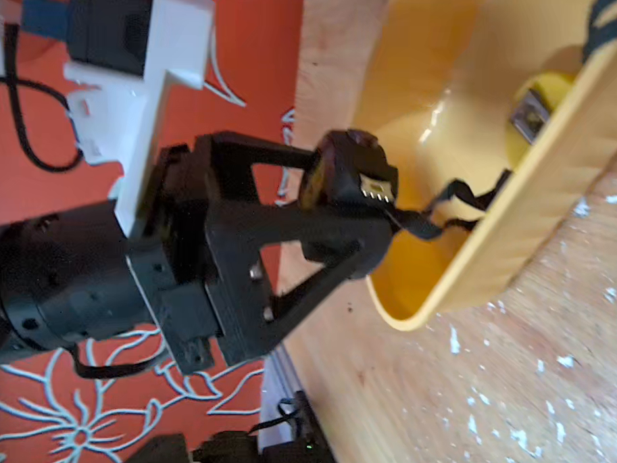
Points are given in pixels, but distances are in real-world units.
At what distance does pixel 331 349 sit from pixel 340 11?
0.377 metres

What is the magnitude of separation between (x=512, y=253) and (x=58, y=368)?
76.2 centimetres

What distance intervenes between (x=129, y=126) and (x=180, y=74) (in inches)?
1.15

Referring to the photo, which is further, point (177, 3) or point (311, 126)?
point (311, 126)

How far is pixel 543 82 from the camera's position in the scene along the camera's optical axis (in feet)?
0.662

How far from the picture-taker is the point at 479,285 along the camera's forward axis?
229mm

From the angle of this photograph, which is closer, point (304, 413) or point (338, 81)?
point (338, 81)

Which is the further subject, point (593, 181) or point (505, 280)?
point (505, 280)

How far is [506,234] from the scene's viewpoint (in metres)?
0.194

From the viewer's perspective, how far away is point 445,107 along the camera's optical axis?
32.1 cm

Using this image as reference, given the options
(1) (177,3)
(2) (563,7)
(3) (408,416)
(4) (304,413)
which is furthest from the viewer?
(4) (304,413)

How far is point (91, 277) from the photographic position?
0.740 ft

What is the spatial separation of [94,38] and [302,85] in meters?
0.515

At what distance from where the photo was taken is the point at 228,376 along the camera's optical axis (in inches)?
34.90

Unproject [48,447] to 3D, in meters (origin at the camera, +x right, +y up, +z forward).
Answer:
(-0.380, -0.307, 0.833)

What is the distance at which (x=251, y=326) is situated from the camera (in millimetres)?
203

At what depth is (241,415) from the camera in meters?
0.917

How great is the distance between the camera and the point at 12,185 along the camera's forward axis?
704 mm

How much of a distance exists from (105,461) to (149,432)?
0.232 feet

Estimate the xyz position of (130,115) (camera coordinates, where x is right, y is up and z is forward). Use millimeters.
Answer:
(-67, 44, 201)

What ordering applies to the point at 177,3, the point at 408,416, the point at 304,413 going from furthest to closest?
the point at 304,413 > the point at 408,416 > the point at 177,3

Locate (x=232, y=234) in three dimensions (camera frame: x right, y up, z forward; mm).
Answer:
(-27, -1, 191)

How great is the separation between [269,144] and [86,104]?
3.12 inches
